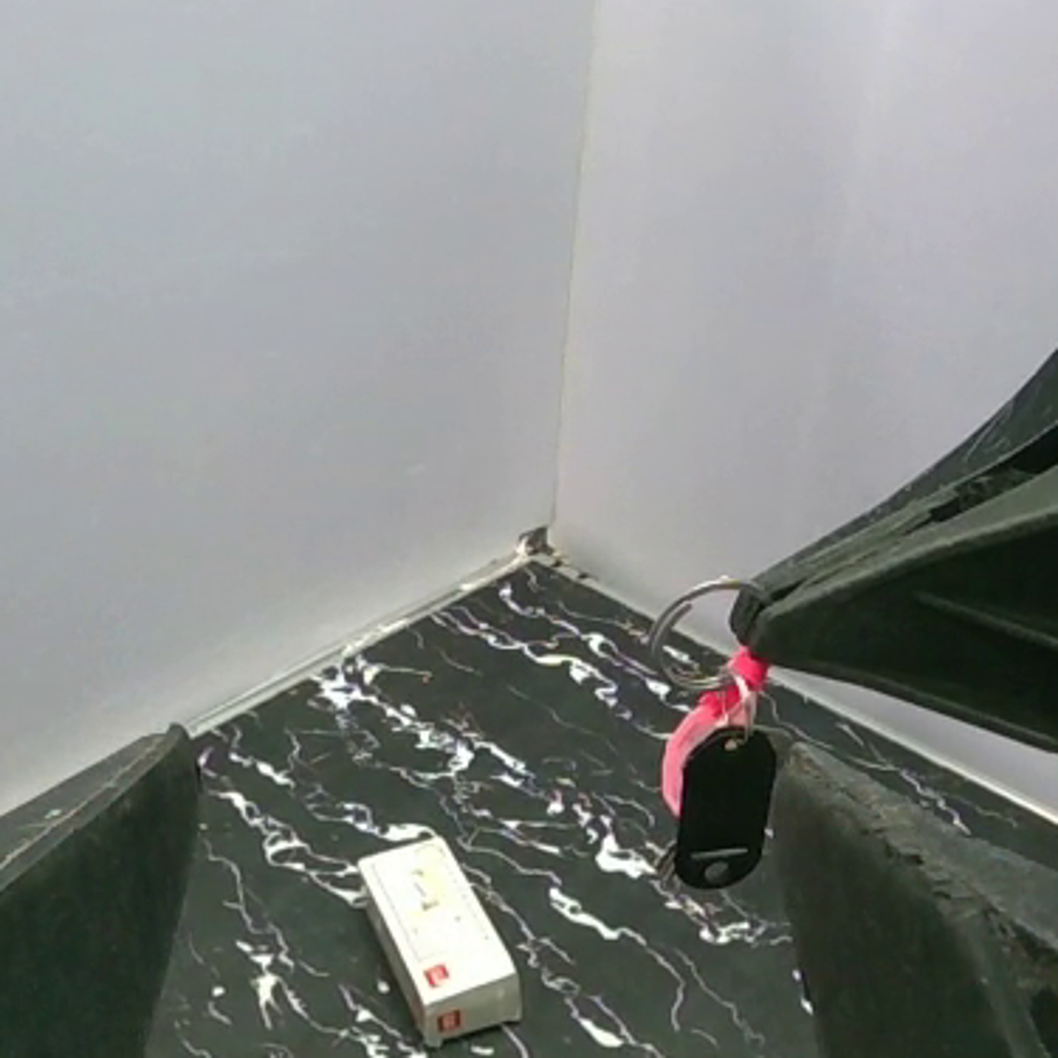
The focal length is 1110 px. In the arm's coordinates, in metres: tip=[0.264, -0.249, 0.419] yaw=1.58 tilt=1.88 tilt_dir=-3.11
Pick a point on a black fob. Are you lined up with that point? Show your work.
Black fob: at (726, 808)
Spot straight below the gripper: below the picture
Offset right in the picture: about 0.059 m
Offset up in the picture: about 0.078 m
Picture right, in the arm's axes = (cos(yaw), sin(yaw)) = (cos(1.58), sin(1.58)) = (-0.009, 1.000)
Picture up, in the arm's axes = (-sin(yaw), cos(yaw)) = (-1.000, -0.009)
Move = offset right * picture right + offset up * picture up = 0.059 * (-0.009, 1.000) + 0.078 * (-1.000, -0.009) = (-0.079, 0.058) m
Target = tip + move = (0.264, -0.249) + (-0.079, 0.058) = (0.185, -0.191) m
Length of the move = sqrt((-0.079)^2 + 0.058^2) = 0.098 m
Lined up (within 0.02 m)? 0.098 >= 0.02, so no
